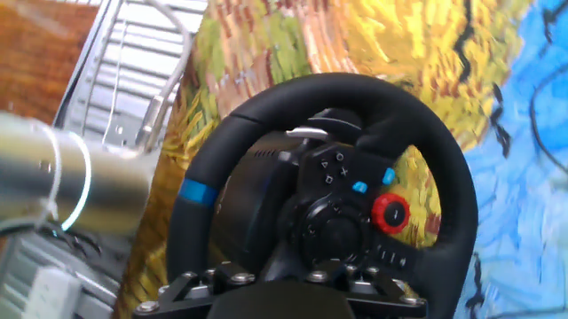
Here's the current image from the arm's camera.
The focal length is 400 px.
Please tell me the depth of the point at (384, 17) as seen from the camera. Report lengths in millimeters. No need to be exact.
533 millimeters
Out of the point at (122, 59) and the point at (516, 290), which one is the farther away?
the point at (122, 59)
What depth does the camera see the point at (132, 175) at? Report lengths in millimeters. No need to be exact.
505 millimeters
